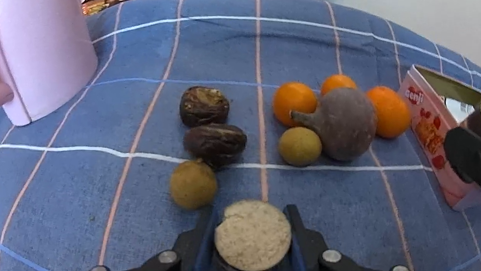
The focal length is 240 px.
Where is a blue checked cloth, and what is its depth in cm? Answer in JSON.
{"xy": [54, 197], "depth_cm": 11.7}
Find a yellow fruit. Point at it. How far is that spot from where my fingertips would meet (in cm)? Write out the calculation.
Where the fingertips would meet: at (249, 214), depth ≈ 13.1 cm
Yellow fruit: at (300, 147), depth ≈ 14.4 cm
Ahead = object depth − fingertip depth = 14.4 − 13.1 = 1.3 cm
Right of the fingertips ≈ 3.1 cm
Down from the fingertips ≈ -3.8 cm
Distance = √(ahead² + right² + down²) = √(1.3² + 3.1² + (-3.8)²) = 5.1 cm
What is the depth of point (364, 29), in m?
0.237
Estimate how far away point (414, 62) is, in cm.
24.0
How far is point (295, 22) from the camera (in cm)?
23.3
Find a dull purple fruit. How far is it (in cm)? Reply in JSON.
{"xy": [343, 121], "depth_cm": 13.6}
